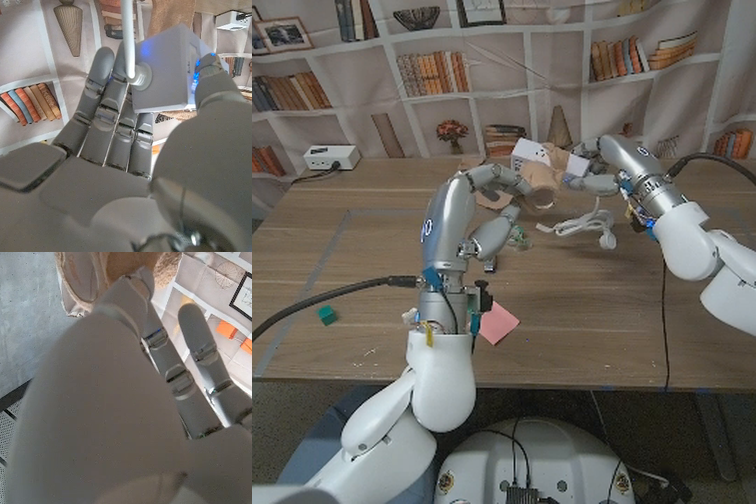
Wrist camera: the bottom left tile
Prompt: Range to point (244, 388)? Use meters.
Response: approximately 0.718 meters

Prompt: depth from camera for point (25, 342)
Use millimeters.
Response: approximately 1309 millimeters

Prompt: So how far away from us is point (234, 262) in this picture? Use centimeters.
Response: approximately 58.1 centimeters

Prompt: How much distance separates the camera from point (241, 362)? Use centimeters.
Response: approximately 68.5 centimeters

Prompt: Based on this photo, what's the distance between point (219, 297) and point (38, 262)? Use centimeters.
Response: approximately 87.3 centimeters

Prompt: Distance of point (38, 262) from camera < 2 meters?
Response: yes

